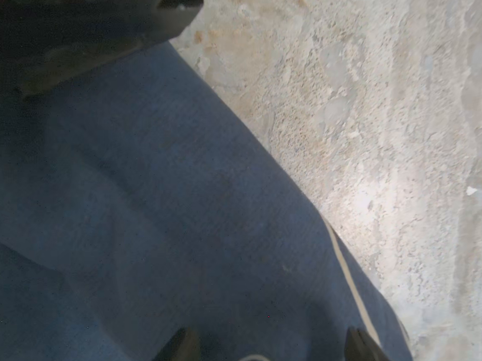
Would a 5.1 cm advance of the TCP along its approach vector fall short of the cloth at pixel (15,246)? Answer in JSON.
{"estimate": false}
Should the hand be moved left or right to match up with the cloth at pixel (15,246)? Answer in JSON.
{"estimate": "left"}
